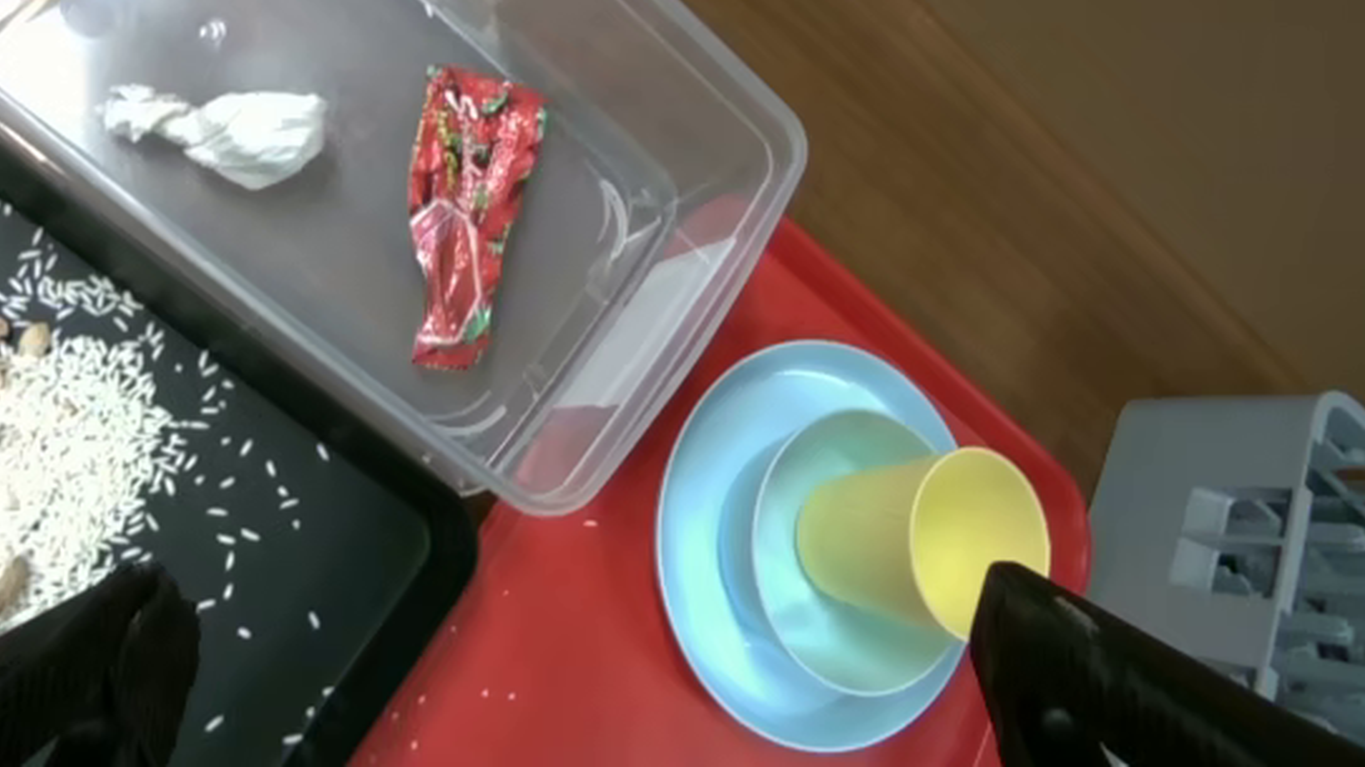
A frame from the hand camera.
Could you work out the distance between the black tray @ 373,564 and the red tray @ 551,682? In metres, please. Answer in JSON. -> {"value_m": 0.089}
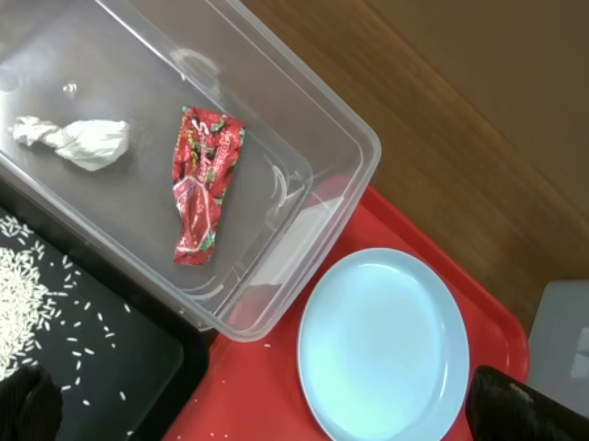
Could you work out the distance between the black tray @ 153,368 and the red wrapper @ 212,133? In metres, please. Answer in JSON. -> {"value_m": 0.196}
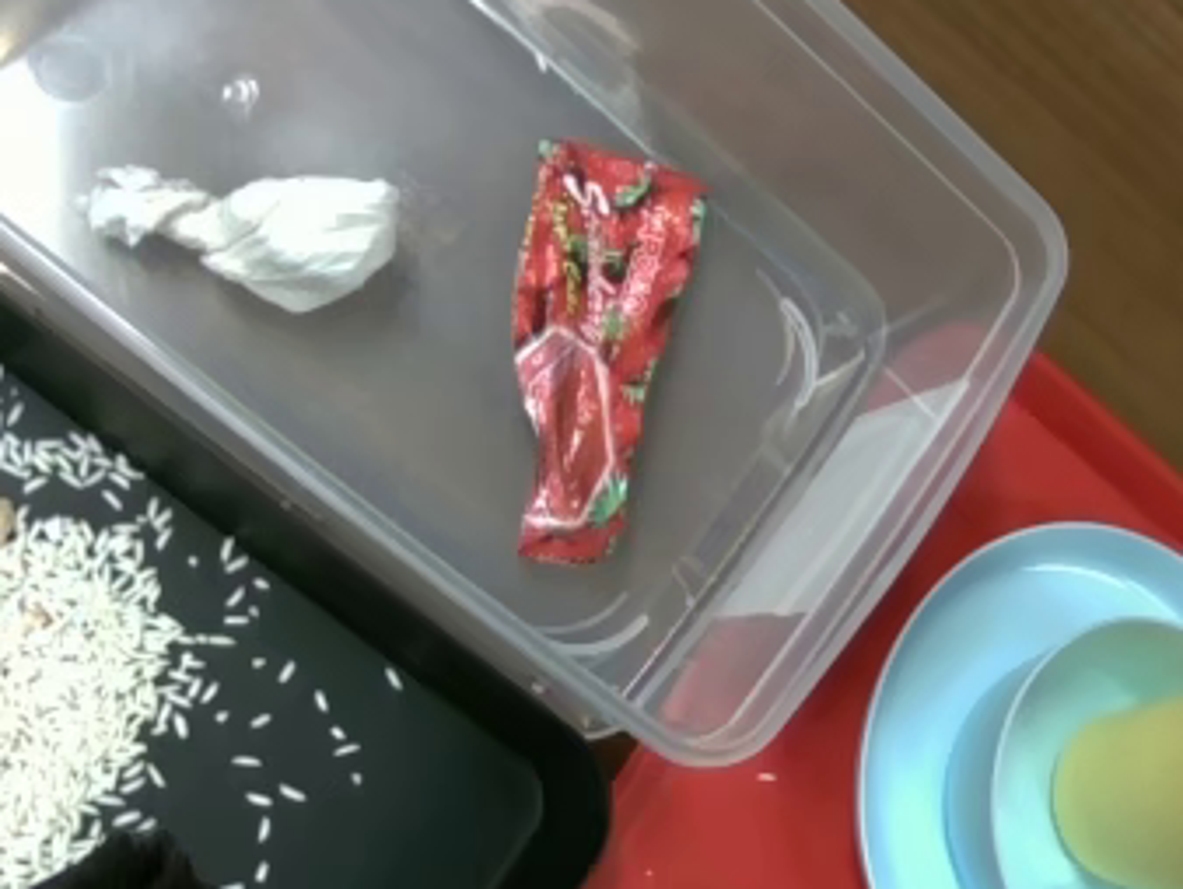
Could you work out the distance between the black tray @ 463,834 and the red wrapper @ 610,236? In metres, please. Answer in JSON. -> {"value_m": 0.186}
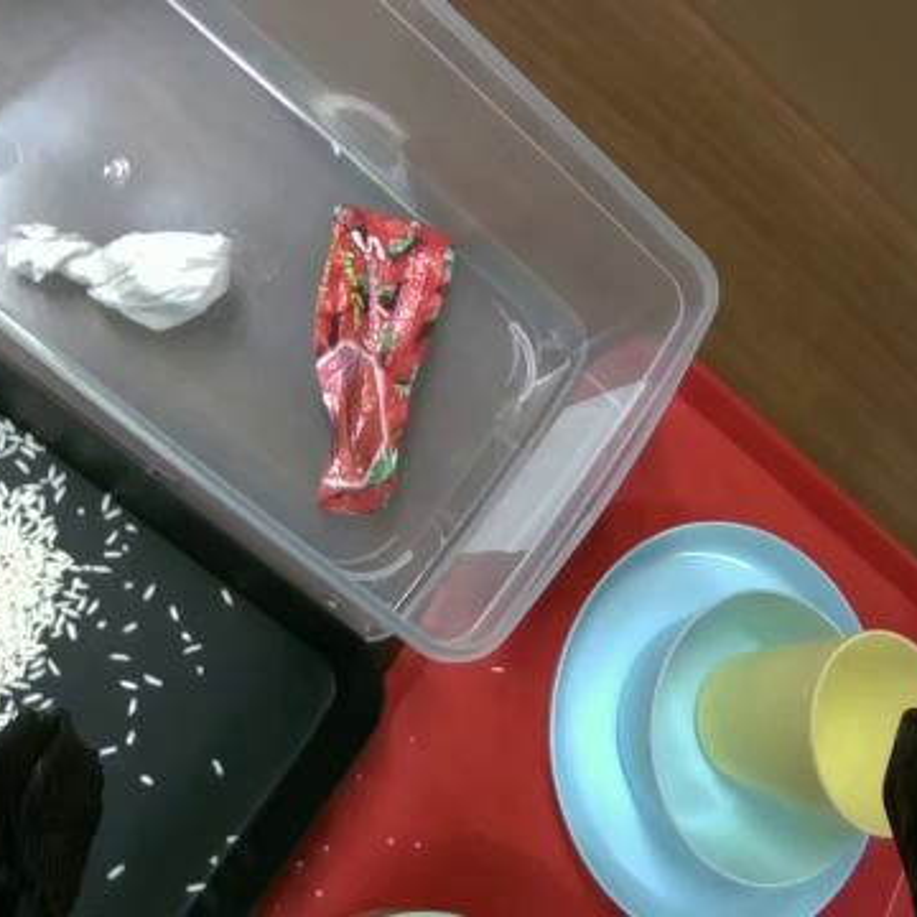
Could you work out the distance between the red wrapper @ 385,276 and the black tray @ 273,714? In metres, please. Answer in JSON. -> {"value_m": 0.186}
